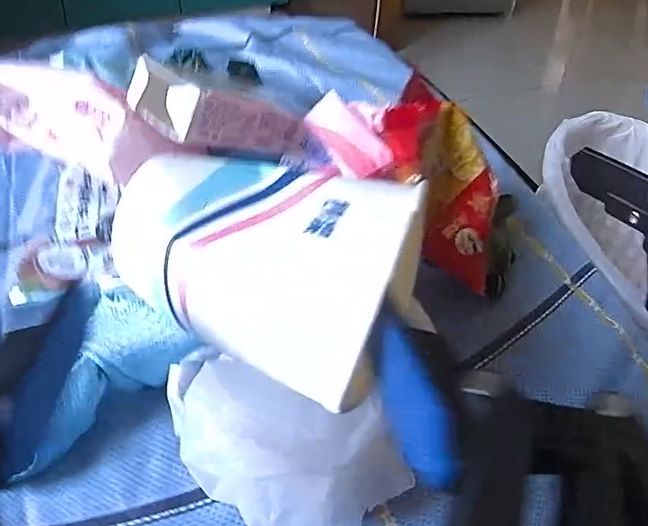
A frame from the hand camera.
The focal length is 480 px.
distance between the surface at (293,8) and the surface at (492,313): 1738 mm
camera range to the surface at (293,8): 1659 mm
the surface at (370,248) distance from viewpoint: 126 mm
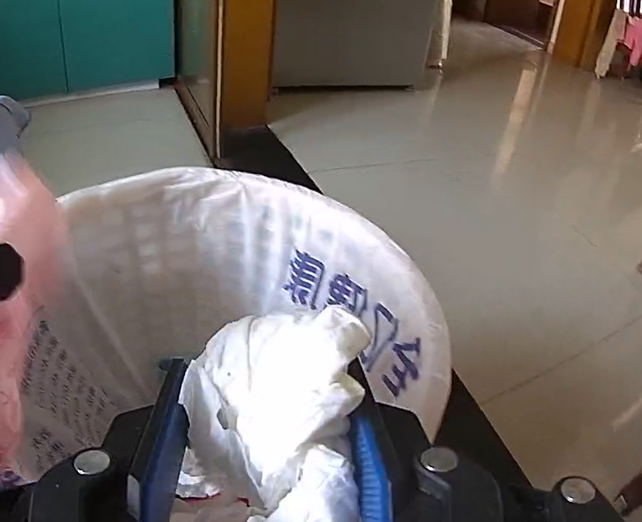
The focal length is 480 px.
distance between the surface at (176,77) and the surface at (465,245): 1281 mm
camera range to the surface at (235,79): 1273 mm
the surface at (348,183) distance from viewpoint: 1333 mm
